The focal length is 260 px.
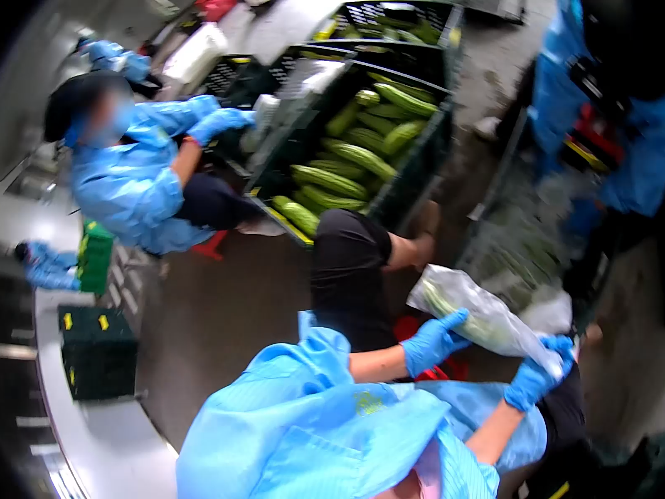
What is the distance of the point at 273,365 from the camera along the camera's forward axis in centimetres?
29.5

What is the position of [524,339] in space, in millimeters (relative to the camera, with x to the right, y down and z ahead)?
(334, 157, 333)

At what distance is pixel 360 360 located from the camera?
0.395 m

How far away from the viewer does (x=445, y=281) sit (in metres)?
0.481

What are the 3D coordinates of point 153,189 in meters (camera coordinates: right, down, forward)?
(-0.476, -0.159, 0.544)

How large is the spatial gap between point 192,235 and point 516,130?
0.988m

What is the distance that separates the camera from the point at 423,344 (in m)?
0.399

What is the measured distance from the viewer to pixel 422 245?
2.248 ft

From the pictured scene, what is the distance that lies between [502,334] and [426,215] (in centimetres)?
49.2

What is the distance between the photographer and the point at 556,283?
52.5cm

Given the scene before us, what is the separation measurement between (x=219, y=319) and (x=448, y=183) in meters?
1.351

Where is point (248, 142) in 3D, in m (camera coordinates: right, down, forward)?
(-0.353, -0.446, 0.970)

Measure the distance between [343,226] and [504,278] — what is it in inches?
20.87

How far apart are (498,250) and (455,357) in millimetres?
350

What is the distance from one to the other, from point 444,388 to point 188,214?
0.746 m

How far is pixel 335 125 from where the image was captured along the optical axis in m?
0.831

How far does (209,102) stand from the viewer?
76.7cm

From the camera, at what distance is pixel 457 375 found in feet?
1.929
